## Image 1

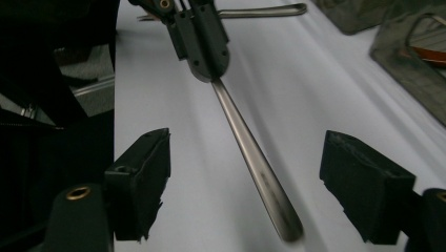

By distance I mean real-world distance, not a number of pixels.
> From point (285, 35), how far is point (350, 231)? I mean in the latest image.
8.3 inches
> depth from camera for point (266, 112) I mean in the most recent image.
8.4 inches
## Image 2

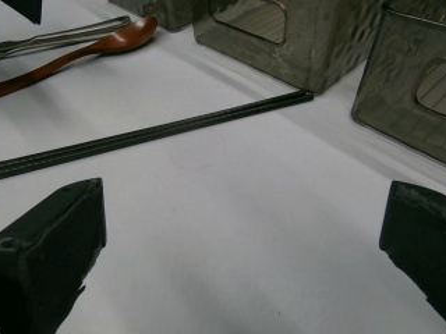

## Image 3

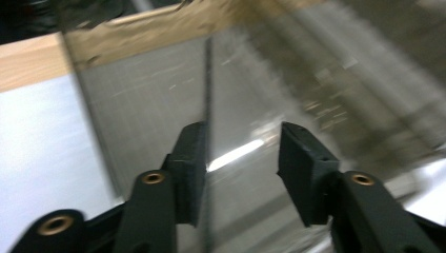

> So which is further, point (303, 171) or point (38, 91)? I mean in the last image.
point (38, 91)
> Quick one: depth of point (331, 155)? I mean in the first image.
3.7 inches
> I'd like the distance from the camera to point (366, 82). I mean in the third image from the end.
8.3 inches
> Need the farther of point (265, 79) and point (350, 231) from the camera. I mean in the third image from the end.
point (265, 79)
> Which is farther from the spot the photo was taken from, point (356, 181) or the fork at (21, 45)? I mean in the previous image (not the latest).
the fork at (21, 45)
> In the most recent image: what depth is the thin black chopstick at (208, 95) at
9.4 inches
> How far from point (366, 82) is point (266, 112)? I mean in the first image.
3.8 inches
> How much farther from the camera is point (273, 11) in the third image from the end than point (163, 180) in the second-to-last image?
3.5 inches
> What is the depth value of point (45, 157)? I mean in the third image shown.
7.6 inches
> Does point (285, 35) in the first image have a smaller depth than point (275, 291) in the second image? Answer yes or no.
no
